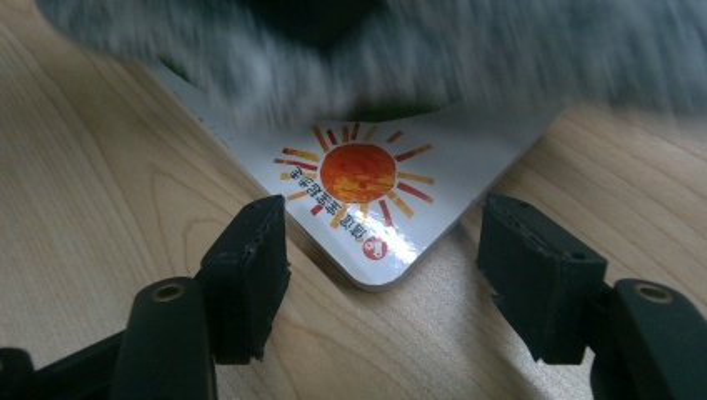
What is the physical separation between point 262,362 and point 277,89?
0.073 m

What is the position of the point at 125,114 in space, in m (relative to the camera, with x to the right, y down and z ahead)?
(-0.093, -0.035, 0.148)

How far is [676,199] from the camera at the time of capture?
11.3 cm

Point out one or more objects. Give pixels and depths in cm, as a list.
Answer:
- white picture card (376, 189): 11.0 cm

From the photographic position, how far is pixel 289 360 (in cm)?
9.9

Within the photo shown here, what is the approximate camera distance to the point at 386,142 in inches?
4.61

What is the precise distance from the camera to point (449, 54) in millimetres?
81

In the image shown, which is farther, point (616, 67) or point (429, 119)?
point (429, 119)

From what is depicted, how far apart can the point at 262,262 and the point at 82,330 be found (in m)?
0.075

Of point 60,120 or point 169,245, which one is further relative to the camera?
point 60,120

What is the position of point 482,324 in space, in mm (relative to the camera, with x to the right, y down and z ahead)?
(36, 35, 100)

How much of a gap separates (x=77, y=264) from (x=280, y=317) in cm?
7.1

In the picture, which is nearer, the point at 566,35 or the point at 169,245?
the point at 566,35

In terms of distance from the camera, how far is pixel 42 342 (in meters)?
0.106

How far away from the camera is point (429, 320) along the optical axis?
3.99 inches

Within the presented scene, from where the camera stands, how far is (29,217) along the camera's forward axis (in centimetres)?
12.7

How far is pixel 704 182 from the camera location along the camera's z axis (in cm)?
11.5

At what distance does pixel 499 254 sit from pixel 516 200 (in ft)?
0.043
